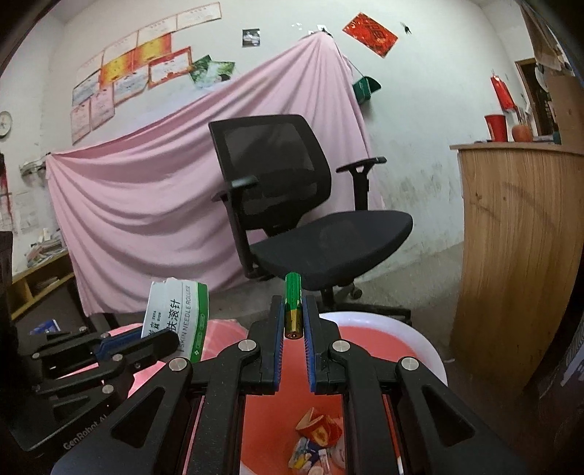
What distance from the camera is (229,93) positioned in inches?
35.49

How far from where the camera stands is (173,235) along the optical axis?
1008 millimetres

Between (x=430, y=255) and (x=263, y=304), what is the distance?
3.772 feet

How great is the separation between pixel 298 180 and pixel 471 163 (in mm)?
640

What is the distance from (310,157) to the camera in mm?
898

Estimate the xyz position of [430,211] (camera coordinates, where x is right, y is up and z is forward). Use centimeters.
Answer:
(91.0, 21.4, 124.2)

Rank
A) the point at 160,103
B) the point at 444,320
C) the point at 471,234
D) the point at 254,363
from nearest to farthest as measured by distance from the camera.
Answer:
the point at 254,363
the point at 471,234
the point at 444,320
the point at 160,103

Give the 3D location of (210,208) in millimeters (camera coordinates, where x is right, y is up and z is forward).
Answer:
(-379, 169, 1009)

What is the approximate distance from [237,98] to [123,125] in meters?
0.684

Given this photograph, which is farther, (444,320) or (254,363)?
(444,320)

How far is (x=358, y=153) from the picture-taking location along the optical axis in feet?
3.336

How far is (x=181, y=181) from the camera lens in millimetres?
967

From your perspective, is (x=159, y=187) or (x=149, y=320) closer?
(x=149, y=320)

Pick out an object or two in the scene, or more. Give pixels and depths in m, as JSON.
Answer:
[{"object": "small green-capped vial", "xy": [292, 303], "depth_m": 0.120}]

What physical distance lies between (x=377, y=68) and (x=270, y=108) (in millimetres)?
745

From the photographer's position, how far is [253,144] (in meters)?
0.777

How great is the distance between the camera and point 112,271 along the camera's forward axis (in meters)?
0.952

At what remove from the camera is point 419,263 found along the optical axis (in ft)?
4.249
